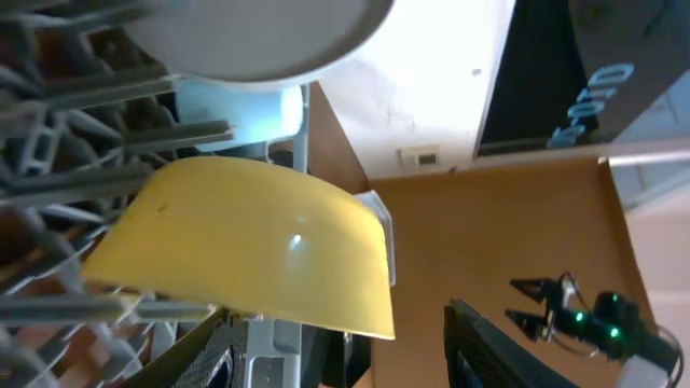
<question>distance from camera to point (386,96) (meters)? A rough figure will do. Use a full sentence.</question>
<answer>Relative to the camera, point (386,96) sits at a depth of 0.82 meters.</answer>
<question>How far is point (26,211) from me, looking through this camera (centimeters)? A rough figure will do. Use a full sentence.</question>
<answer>The z-distance from the camera to point (26,211) is 17 centimeters.</answer>
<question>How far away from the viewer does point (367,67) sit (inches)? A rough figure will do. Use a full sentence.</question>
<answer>The estimated depth of point (367,67) from the camera is 28 inches.</answer>
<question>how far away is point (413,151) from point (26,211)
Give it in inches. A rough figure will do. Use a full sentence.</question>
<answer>The direct distance between point (26,211) and point (413,151) works out to 40 inches.</answer>
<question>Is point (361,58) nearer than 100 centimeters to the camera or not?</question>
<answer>Yes</answer>
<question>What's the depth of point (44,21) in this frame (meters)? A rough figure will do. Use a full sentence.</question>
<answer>In camera coordinates, point (44,21) has a depth of 0.19 meters.</answer>
